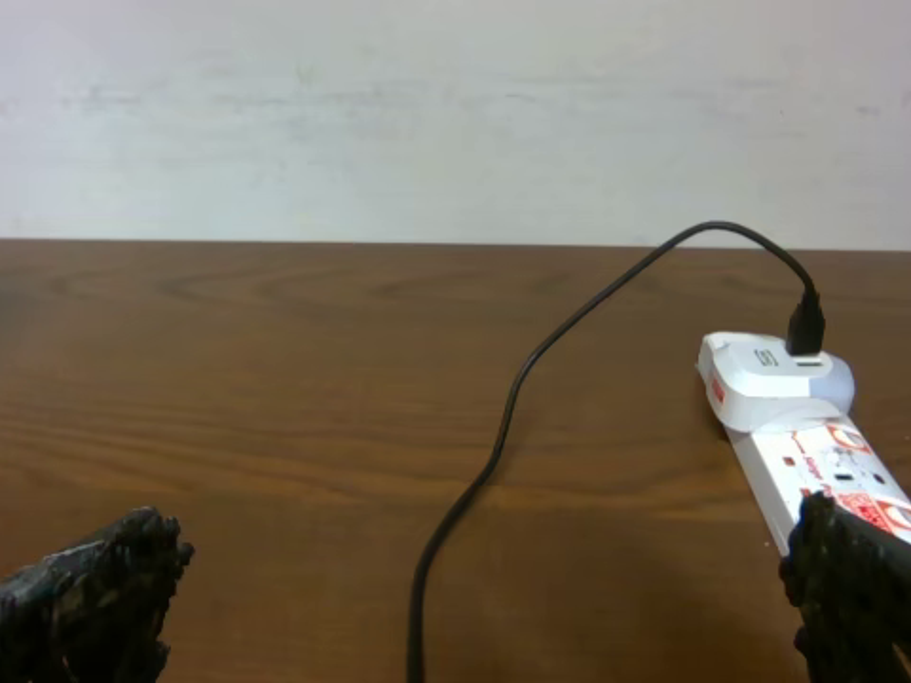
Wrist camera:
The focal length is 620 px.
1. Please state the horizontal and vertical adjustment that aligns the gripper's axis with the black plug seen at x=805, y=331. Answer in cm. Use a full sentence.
Aligning the claw with the black plug seen at x=805, y=331 in the tool frame takes 17.7 cm to the right and 6.0 cm down.
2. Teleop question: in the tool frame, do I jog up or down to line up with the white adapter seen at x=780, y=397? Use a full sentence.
In the gripper frame, the vertical direction toward the white adapter seen at x=780, y=397 is down.
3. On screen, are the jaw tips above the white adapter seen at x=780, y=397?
No.
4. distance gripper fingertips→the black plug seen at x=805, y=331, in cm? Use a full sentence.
The black plug seen at x=805, y=331 is located 29.5 cm from the end effector's fingertips.
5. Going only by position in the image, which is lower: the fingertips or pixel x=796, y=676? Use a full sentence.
Pixel x=796, y=676 is lower in the image.
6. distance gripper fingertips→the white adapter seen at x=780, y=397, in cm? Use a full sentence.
The white adapter seen at x=780, y=397 is located 27.8 cm from the end effector's fingertips.
